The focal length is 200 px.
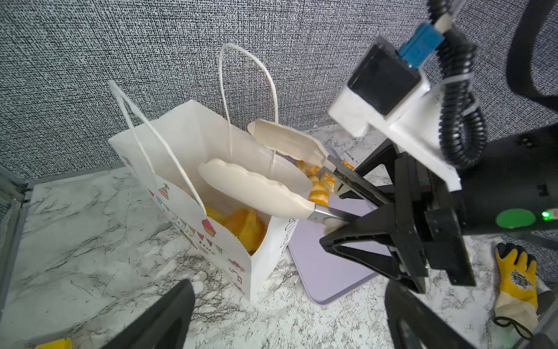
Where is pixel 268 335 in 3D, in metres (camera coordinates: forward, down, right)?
(0.364, 0.275, -0.036)

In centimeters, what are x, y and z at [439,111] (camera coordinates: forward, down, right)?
(11.5, -3.8, 9.0)

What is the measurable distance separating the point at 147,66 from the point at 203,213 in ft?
1.30

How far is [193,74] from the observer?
46.0 centimetres

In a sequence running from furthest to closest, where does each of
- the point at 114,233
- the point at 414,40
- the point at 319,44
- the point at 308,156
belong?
the point at 319,44
the point at 114,233
the point at 308,156
the point at 414,40

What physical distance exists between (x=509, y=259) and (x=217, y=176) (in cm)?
75.7

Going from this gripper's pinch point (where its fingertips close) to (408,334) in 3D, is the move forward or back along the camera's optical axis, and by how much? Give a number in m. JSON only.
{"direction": "back", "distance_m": 0.021}

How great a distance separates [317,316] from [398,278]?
1.028 feet

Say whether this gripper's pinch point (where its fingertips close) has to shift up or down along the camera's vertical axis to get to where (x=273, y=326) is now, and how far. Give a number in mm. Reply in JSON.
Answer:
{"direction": "down", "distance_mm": 214}

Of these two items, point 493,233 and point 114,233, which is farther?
point 114,233

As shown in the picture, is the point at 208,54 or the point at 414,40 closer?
the point at 414,40

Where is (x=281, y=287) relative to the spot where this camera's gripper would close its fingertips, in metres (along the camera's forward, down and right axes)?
(0.317, 0.164, -0.012)

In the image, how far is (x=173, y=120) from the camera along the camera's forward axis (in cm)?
27.2

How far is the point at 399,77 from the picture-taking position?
107 mm

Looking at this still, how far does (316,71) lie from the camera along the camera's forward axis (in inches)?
23.51

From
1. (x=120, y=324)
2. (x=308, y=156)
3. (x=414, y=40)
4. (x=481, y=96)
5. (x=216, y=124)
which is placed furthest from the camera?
(x=481, y=96)

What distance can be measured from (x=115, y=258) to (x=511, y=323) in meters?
0.87

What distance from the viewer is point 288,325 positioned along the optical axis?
0.38 meters

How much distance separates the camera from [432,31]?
100 mm

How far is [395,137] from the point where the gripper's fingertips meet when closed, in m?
0.10

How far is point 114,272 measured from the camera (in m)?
0.38

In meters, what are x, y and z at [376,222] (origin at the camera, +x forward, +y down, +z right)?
(0.131, 0.027, 0.060)

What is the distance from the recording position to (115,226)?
1.387 ft

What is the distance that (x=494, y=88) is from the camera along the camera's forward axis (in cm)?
56.6

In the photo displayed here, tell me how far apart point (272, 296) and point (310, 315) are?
8.3cm

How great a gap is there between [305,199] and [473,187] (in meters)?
0.11

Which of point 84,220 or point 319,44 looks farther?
point 319,44
